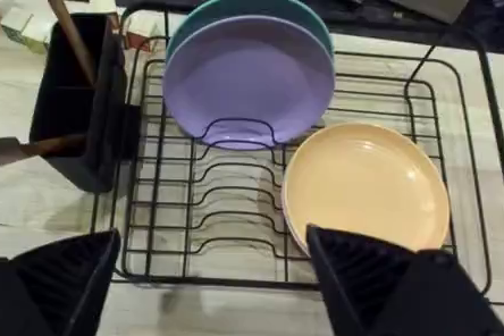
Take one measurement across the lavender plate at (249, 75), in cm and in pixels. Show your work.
Physical size ≈ 17.4 cm
Edge pixels: (164, 82), (334, 82)
Apparent size = 334 − 164 = 170 px
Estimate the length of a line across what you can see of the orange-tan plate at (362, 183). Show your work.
Physical size ≈ 17.6 cm
Edge pixels: (282, 189), (442, 185)
Apparent size = √((442 − 282)² + (189 − 185)²) = 160 px
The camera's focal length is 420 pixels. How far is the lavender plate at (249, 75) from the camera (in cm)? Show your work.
Distance = focal length × physical size / apparent size = 420 × 17.4 / 170 = 43.0 cm
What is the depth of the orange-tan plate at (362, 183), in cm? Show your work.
Distance = focal length × physical size / apparent size = 420 × 17.6 / 160 = 46.2 cm
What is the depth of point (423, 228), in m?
0.447
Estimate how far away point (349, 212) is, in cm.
45.8
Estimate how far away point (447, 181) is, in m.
0.509
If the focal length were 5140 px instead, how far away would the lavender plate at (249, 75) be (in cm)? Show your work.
Distance = focal length × physical size / apparent size = 5140 × 17.4 / 170 = 526.1 cm
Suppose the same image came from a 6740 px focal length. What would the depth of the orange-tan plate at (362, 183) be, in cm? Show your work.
Distance = focal length × physical size / apparent size = 6740 × 17.6 / 160 = 741.4 cm
